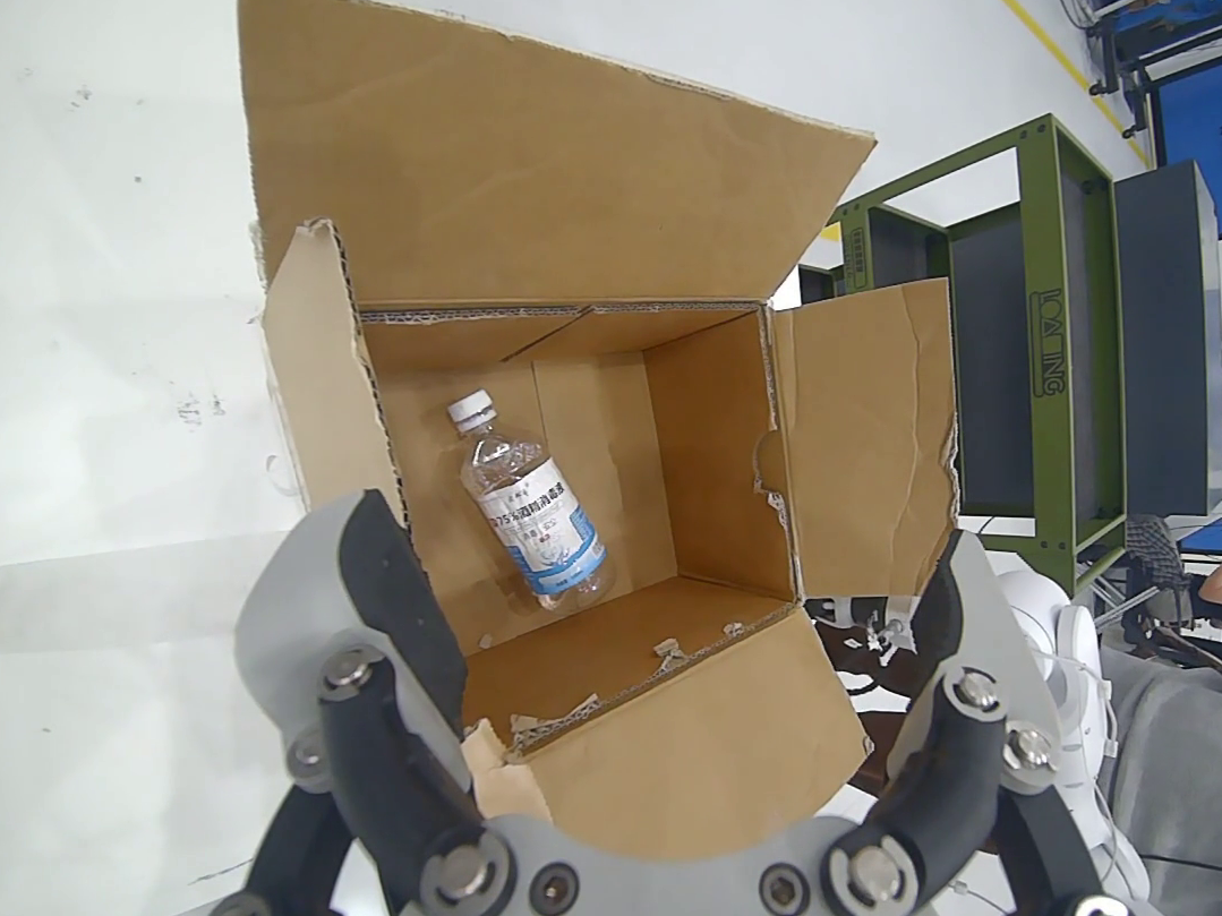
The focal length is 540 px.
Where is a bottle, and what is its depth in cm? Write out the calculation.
Position in the image: (529, 528)
Opposite edges: (462, 399), (580, 587)
Size in the image = sqrt((580 - 462)^2 + (587 - 399)^2) = 222 px
True size: about 14.2 cm
Depth = focal length * true size / size in the image = 540 * 14.2 / 222 = 34.5 cm
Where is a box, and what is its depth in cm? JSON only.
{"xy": [515, 167], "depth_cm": 21.0}
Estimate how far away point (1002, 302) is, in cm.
113.1
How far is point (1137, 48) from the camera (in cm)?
359.8
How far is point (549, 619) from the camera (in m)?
0.47
